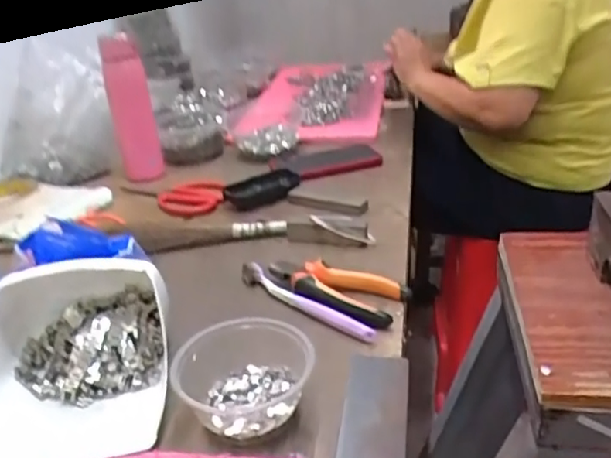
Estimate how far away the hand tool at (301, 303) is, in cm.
59.5
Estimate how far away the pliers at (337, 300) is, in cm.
60.2
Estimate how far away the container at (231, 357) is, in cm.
47.1
